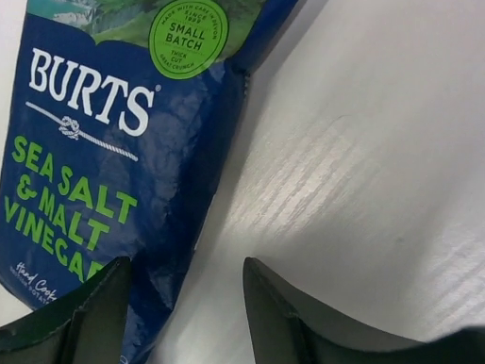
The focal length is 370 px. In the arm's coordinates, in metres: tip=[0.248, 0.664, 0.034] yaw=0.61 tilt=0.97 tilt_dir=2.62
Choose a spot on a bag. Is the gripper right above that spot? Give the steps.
Bag: pixel (132, 74)
Going straight down, the gripper lands at: (185, 265)
Gap right in the picture: about -0.012 m
Gap up in the picture: about 0.074 m
Picture right, in the arm's axes = (cos(yaw), sin(yaw)) = (cos(0.61), sin(0.61)) = (0.820, 0.573)
Picture up, in the arm's axes = (-sin(yaw), cos(yaw)) = (-0.573, 0.820)
Move = gap right * picture right + gap up * picture up = -0.012 * (0.820, 0.573) + 0.074 * (-0.573, 0.820) = (-0.052, 0.054) m
Target = tip + move = (0.248, 0.664) + (-0.052, 0.054) = (0.196, 0.718) m
Distance to move = sqrt((-0.052)^2 + 0.054^2) = 0.075 m
Lined up (within 0.02 m)? 0.075 >= 0.02, so no
